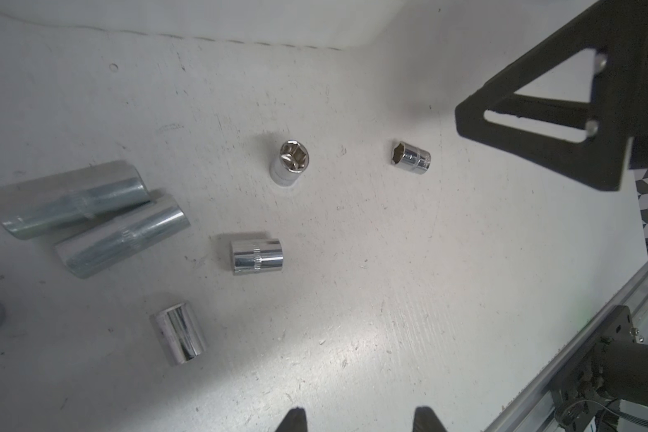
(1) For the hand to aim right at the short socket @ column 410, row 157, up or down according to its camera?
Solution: up
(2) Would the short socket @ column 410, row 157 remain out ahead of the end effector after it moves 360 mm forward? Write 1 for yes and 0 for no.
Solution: 0
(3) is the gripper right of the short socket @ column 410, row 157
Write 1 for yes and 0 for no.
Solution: 0
